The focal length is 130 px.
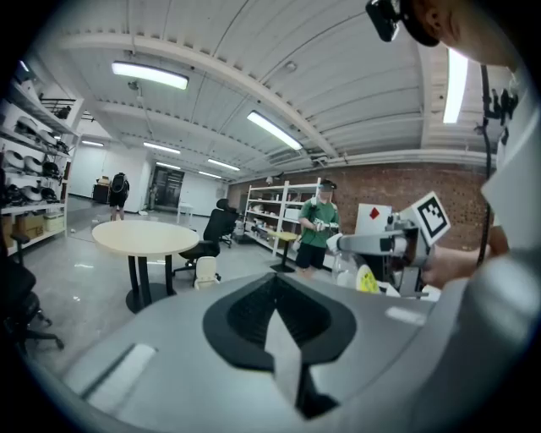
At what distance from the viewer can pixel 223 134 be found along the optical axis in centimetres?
273.8

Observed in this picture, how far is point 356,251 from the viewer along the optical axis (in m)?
0.157

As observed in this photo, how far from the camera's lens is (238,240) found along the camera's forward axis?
11.173ft

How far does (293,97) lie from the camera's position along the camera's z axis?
1446 millimetres

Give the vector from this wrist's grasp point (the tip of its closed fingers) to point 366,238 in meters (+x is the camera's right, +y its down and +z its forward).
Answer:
(0.126, -0.015, 0.042)

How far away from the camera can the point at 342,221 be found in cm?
248.6

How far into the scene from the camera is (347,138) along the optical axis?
2066 mm

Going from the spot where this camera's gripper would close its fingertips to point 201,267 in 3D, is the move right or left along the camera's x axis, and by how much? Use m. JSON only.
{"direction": "left", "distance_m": 0.575}

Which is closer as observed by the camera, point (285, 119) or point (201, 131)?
point (285, 119)

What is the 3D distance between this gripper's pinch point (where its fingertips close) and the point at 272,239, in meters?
3.156

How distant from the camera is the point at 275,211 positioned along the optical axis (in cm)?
404.5

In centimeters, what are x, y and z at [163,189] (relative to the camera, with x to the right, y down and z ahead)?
(-471.1, -95.0, 459.7)

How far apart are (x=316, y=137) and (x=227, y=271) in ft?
9.072

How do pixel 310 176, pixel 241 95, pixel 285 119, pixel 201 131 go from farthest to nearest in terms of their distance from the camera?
pixel 310 176, pixel 201 131, pixel 285 119, pixel 241 95

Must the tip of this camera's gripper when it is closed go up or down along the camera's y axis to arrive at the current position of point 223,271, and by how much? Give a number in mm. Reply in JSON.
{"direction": "down", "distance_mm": 879}

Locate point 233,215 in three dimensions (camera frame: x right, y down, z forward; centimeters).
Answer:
(-101.9, 10.2, 340.9)

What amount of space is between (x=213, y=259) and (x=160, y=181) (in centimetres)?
579.7

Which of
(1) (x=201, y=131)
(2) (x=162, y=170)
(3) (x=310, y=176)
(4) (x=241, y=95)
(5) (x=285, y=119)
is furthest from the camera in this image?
(2) (x=162, y=170)

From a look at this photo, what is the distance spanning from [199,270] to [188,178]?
17.983 ft

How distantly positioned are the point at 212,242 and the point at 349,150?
318.5cm

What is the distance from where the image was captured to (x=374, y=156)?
1.834 m

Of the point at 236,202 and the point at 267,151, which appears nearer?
the point at 267,151

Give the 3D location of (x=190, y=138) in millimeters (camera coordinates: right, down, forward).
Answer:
(-2249, -2055, 2943)

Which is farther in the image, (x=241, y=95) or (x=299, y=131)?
(x=299, y=131)

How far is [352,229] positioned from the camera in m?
2.308

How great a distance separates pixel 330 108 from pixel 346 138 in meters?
0.822

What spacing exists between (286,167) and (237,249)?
260.5 centimetres
